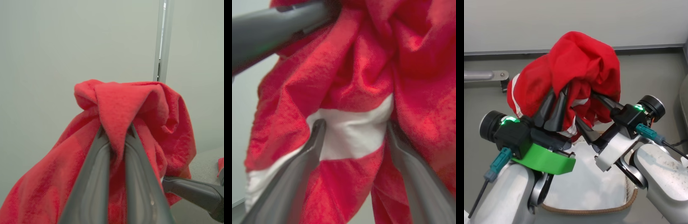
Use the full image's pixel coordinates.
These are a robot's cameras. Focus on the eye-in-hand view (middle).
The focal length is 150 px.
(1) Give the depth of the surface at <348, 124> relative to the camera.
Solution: 3.8 inches.
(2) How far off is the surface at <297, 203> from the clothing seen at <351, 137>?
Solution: 1.8 inches.
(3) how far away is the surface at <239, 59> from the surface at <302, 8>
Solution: 1.5 inches.
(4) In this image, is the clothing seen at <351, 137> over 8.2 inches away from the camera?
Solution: No.
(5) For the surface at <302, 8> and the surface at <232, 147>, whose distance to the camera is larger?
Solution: The surface at <232, 147>.
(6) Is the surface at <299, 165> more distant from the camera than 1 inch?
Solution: Yes.
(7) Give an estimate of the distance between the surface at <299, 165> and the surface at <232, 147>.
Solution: 22.1 inches.
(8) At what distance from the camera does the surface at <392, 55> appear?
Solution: 3.3 inches.
